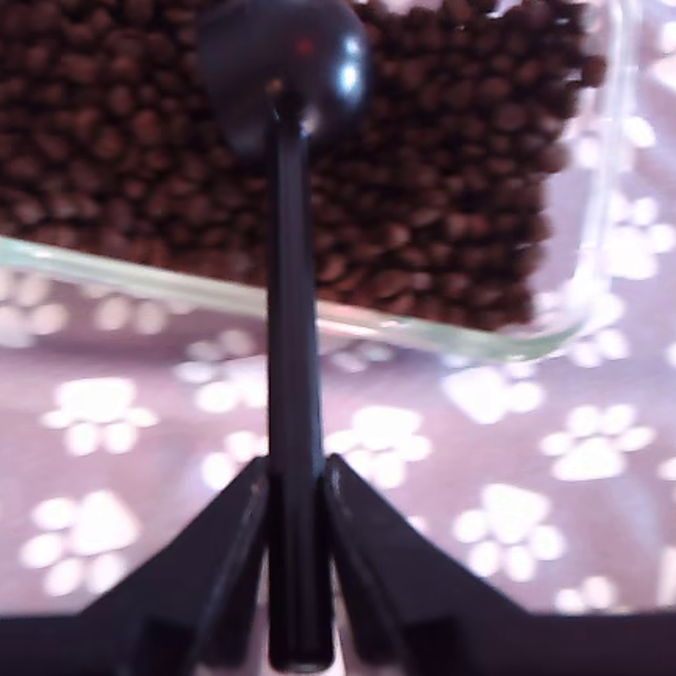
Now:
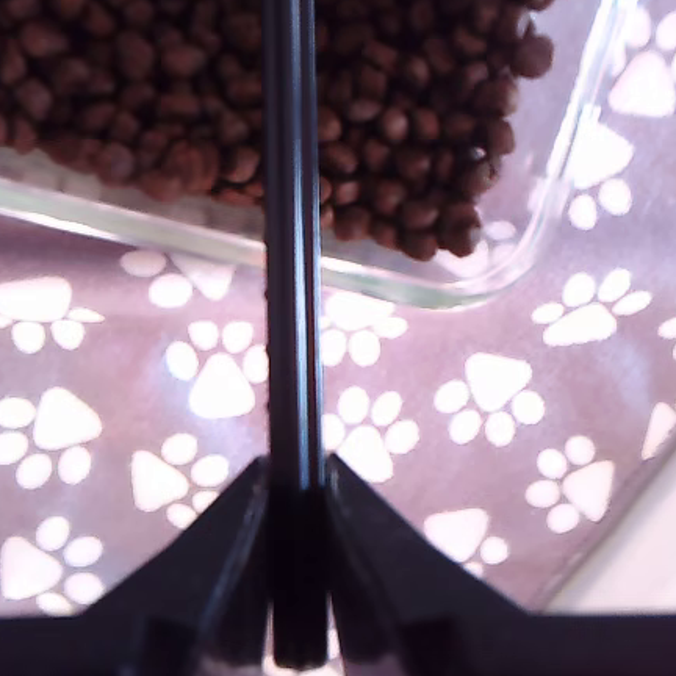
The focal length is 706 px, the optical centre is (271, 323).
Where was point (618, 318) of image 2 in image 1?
[623, 454]
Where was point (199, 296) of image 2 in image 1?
[241, 404]
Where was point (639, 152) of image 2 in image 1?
[630, 307]
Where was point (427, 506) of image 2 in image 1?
hidden
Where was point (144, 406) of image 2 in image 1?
[181, 513]
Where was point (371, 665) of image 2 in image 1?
on the gripper
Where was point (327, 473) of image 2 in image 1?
on the gripper
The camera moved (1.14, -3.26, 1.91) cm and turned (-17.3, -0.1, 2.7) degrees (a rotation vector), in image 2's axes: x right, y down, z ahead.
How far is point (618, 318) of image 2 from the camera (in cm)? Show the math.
Same point in image 1: (623, 454)
Lens distortion: small
Without the rotation = (623, 454) rotated by (17.3, 0.1, -2.7) degrees = (623, 222)
Shift in y = 222 - 318 = -96 px
Pixels from centre = 222 - 323 = -101 px
Depth = (focal length * move down - pixels from centre * move ahead) / shift = (706 * (-3.26) - (-101) * 1.91) / (-96) = (-2301.56 - (-192.91)) / (-96) = -2108.65 / (-96) = 22.0 cm
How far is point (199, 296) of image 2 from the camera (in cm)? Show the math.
Same point in image 1: (241, 404)
Lens distortion: small
Without the rotation = (241, 404) rotated by (17.3, 0.1, -2.7) degrees = (241, 190)
Shift in y = 190 - 296 = -106 px
Pixels from centre = 190 - 323 = -133 px
Depth = (focal length * move down - pixels from centre * move ahead) / shift = (706 * (-3.26) - (-133) * 1.91) / (-106) = (-2301.56 - (-254.03)) / (-106) = -2047.53 / (-106) = 19.3 cm
